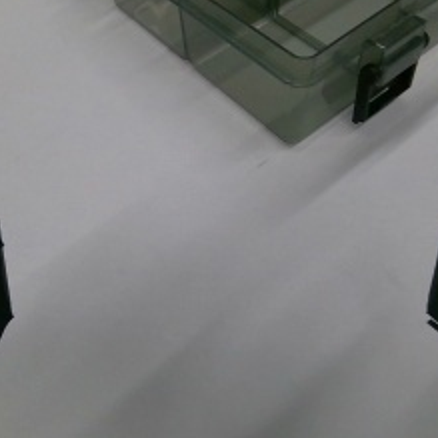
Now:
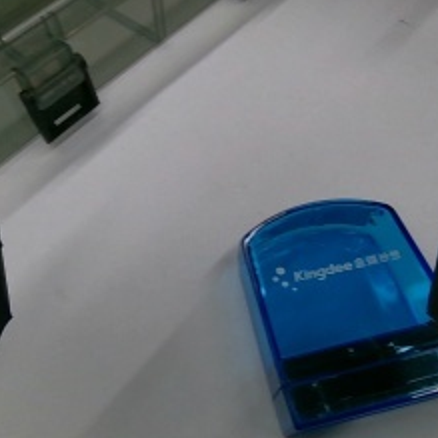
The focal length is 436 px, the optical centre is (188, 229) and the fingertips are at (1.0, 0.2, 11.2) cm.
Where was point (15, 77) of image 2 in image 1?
[368, 48]
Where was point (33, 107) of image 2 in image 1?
[370, 82]
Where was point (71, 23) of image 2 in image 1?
[424, 1]
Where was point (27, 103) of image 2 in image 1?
[363, 77]
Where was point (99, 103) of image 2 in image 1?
[409, 86]
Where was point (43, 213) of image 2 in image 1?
[357, 194]
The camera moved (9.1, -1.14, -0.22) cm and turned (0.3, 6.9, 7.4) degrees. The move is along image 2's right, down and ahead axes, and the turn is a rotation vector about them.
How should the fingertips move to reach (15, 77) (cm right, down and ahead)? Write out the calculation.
In image 1: (368, 48)
Lens distortion: small
With the camera's turn undone = (368, 48) rotated by (-0.3, -6.9, -7.4) degrees = (286, 40)
Parallax in x = 286 - 15 = 271 px
Pixels from centre = 286 - 188 = 98 px
Depth = (focal length * move right - pixels from centre * move ahead) / parallax = (436 * 9.1 - 98 * (-0.22)) / 271 = (3967.6 - (-21.56)) / 271 = 3989.16 / 271 = 14.7 cm
Right of the camera = (x - centre x) * depth / focal length = (15 - 188) * 14.7 / 436 = -5.8 cm
Down from the camera = (y - centre y) * depth / focal length = (77 - 229) * 14.7 / 436 = -5.1 cm
From the fingertips = (right, down, depth) - fingertips = (-5.8, -5.1, 14.7) - (1.0, 0.2, 11.2) = (-6.8, -5.3, 3.5) cm
Between the fingers? no
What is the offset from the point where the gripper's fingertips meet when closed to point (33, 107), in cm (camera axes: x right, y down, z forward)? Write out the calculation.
In image 1: (370, 82)
Lens distortion: small
With the camera's turn undone = (370, 82) rotated by (-0.3, -6.9, -7.4) degrees = (292, 72)
Parallax in x = 292 - 33 = 259 px
Pixels from centre = 292 - 188 = 104 px
Depth = (focal length * move right - pixels from centre * move ahead) / parallax = (436 * 9.1 - 104 * (-0.22)) / 259 = (3967.6 - (-22.88)) / 259 = 3990.48 / 259 = 15.4 cm
Right of the camera = (x - centre x) * depth / focal length = (33 - 188) * 15.4 / 436 = -5.5 cm
Down from the camera = (y - centre y) * depth / focal length = (107 - 229) * 15.4 / 436 = -4.3 cm
From the fingertips = (right, down, depth) - fingertips = (-5.5, -4.3, 15.4) - (1.0, 0.2, 11.2) = (-6.5, -4.5, 4.2) cm
Between the fingers? no
